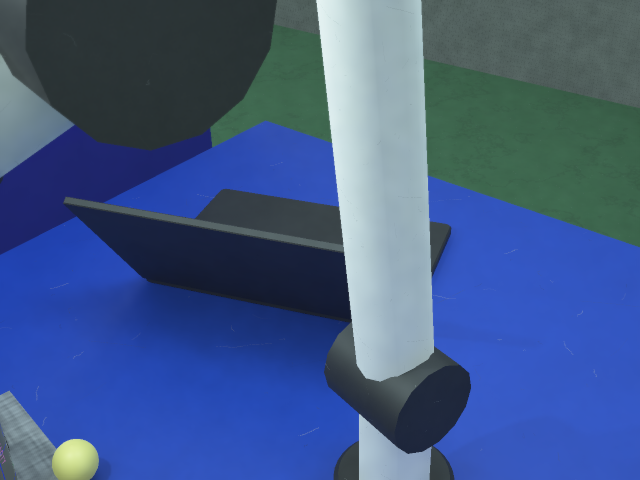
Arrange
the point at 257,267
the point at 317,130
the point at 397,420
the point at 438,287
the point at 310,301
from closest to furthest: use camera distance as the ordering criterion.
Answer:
the point at 397,420 → the point at 257,267 → the point at 310,301 → the point at 438,287 → the point at 317,130

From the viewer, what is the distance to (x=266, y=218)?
1.12 meters

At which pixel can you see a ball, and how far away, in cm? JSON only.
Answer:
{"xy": [75, 460], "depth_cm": 74.1}

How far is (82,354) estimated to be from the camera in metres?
0.91

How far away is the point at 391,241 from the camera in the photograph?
21.63 inches

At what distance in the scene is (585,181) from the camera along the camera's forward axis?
2852mm

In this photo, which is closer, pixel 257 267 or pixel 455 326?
pixel 257 267

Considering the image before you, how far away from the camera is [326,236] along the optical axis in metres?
1.08

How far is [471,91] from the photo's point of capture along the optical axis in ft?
11.50

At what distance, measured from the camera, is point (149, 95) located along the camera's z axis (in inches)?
9.61

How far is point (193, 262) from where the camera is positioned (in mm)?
905

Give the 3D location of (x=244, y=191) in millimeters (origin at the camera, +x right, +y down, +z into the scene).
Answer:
(-105, -68, 1203)

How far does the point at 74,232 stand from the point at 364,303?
64.1 cm

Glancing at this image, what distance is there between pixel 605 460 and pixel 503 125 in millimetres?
2572

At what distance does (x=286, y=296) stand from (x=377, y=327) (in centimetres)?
34.1

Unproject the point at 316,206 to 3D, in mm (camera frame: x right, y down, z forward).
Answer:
(-5, -44, 1139)

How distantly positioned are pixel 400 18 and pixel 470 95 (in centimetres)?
309.1

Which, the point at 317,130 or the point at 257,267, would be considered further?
the point at 317,130
